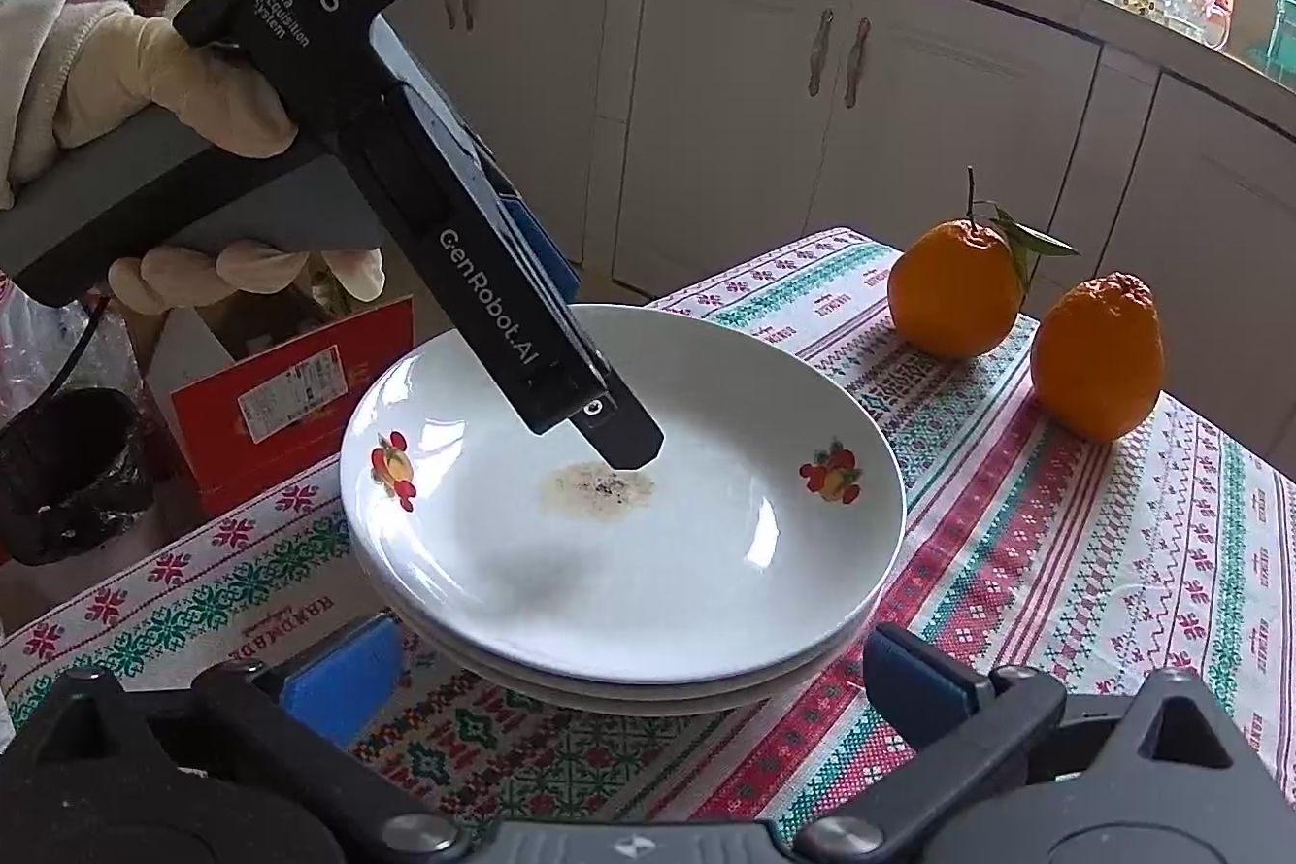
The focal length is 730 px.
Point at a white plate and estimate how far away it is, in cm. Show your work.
Location: (698, 569)
Edge pixels: (342, 463), (901, 529)
Size in pixels = sqrt((901 - 342)**2 + (529 - 463)**2) = 563 px
Actual size ~ 17.3 cm
Depth = focal length * actual size / size in pixels = 730 * 17.3 / 563 = 22.4 cm
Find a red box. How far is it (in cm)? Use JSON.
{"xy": [256, 419], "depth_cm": 72.1}
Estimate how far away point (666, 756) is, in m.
0.199
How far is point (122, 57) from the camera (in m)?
0.136
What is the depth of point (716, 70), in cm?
107.2
